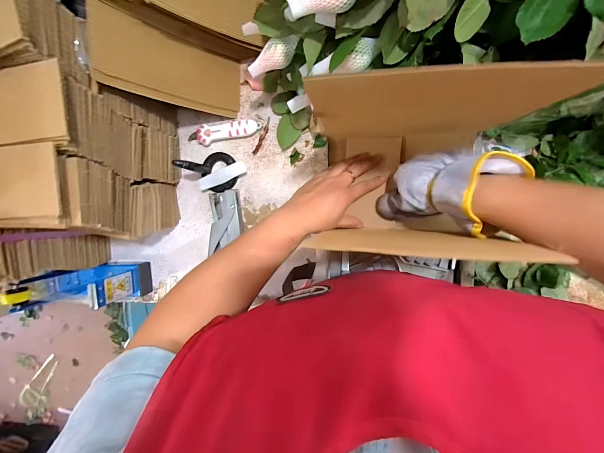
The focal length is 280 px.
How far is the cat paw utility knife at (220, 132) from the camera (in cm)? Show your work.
Edges: (188, 137), (261, 128)
True size parallel to the image plane ≈ 12.9 cm
Size in pixels = √((261 - 188)² + (137 - 128)²) = 74 px
Depth = focal length × true size / size in pixels = 280 × 12.9 / 74 = 48.8 cm
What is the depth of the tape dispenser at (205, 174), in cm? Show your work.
Edges: (172, 161), (246, 172)
True size parallel to the image plane ≈ 12.6 cm
Size in pixels = √((246 - 172)² + (172 - 161)²) = 75 px
Depth = focal length × true size / size in pixels = 280 × 12.6 / 75 = 47.0 cm
